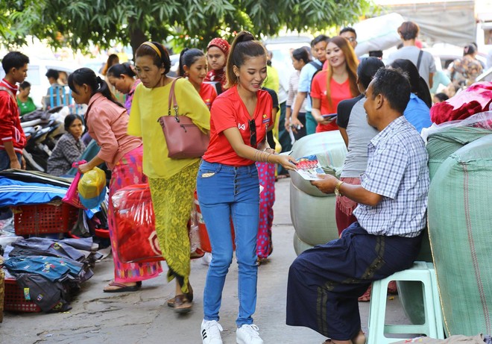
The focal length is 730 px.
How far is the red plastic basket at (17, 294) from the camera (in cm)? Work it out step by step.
Edges: (4, 309), (40, 309)
Actual size: about 26.3 cm
Size in pixels = 40 - 4 = 36 px
Depth = focal length * actual size / size in pixels = 730 * 26.3 / 36 = 533.3 cm
